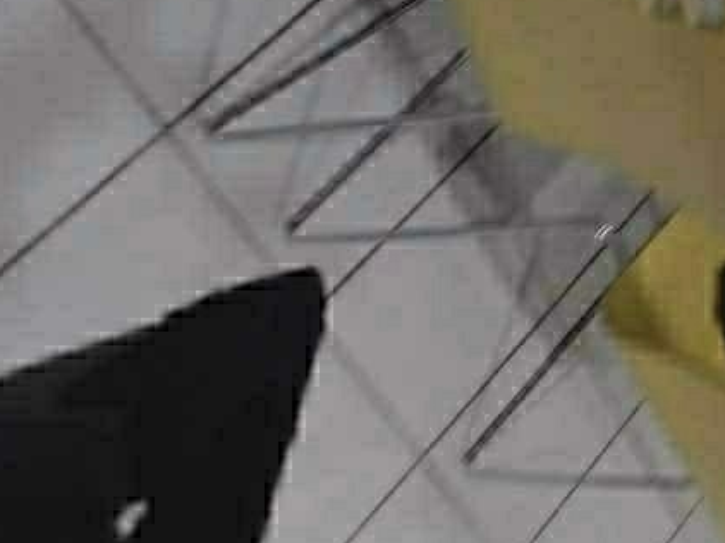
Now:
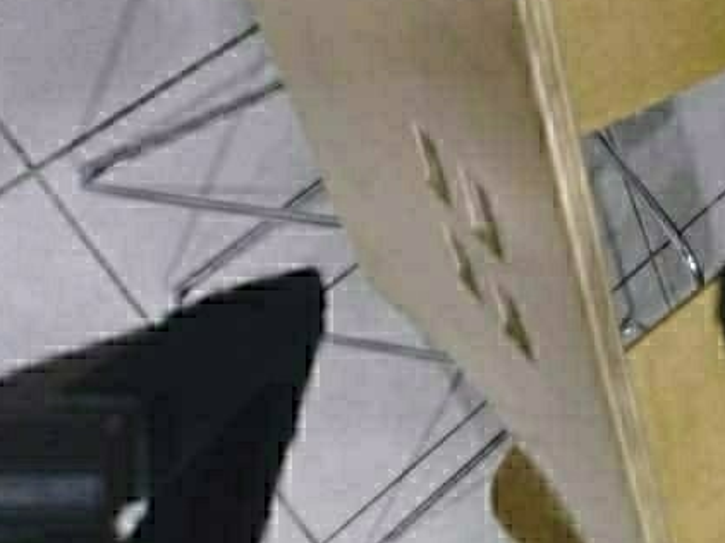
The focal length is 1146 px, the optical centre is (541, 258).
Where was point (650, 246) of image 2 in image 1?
hidden
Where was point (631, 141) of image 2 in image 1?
hidden
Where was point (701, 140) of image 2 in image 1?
hidden
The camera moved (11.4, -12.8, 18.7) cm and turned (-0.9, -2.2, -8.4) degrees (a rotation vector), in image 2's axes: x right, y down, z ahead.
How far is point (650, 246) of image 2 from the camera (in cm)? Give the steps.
Same point in image 1: hidden, so can't triangulate
Estimated depth ≈ 136.3 cm
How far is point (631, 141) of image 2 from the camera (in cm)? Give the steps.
Same point in image 1: hidden, so can't triangulate
Estimated depth ≈ 129.7 cm
